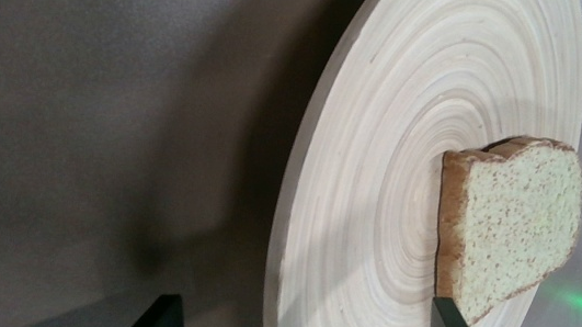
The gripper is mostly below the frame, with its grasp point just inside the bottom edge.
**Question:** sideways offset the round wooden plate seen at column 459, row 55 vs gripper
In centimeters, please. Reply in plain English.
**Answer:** The lateral move that lines the hand up with the round wooden plate seen at column 459, row 55 is 7.6 cm right.

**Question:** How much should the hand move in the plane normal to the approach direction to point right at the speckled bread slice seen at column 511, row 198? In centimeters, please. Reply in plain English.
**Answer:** The sideways and vertical offset from the gripper's axis to the speckled bread slice seen at column 511, row 198 is 12.5 cm right and 2.9 cm up.

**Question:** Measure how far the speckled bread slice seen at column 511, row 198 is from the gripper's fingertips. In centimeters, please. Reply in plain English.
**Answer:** From the fingertips, the distance to the speckled bread slice seen at column 511, row 198 comes to 17.1 cm.

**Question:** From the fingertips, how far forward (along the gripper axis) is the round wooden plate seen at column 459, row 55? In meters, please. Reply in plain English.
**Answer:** Moving straight along its axis, the tool tip reaches the level of the round wooden plate seen at column 459, row 55 after 0.068 m.

